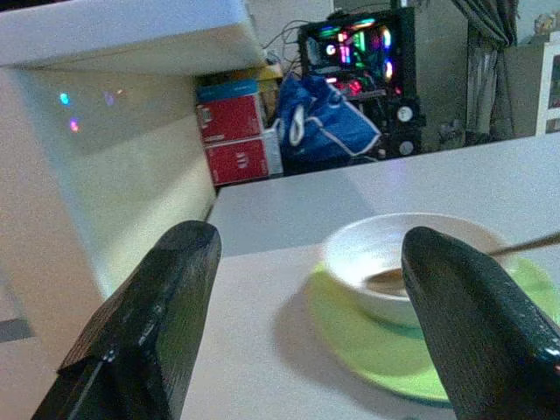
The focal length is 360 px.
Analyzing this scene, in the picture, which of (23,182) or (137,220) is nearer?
(23,182)

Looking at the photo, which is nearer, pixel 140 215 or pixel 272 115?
pixel 140 215

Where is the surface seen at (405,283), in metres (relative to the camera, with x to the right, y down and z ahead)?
(0.036, 0.021, 0.103)

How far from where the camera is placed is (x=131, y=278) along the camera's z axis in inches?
2.80

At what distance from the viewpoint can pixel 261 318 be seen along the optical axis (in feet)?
1.206

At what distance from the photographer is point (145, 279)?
0.229 feet

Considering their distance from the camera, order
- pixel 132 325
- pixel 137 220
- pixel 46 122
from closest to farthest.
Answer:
pixel 132 325 → pixel 46 122 → pixel 137 220

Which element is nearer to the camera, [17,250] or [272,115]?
[17,250]

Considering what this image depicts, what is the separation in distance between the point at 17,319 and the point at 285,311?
0.285 meters

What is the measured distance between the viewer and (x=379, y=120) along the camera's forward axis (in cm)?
113.0

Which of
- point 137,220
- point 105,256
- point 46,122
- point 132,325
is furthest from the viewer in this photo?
point 137,220

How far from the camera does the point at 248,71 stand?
3.170ft

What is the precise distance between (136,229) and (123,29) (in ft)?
0.797

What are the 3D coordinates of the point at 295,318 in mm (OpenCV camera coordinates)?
(14, 108, 357)

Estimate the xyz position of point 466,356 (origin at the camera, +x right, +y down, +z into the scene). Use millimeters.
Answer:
(37, 29, 71)

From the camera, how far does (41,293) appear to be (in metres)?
0.364

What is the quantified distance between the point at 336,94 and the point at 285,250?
619 mm

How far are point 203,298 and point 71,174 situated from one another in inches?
12.38

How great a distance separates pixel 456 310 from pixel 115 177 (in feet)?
1.377

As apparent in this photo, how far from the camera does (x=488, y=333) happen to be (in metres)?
0.063

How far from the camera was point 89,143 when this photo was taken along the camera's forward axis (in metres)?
0.376

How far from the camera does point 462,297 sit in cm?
7.0

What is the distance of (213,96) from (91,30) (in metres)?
0.599
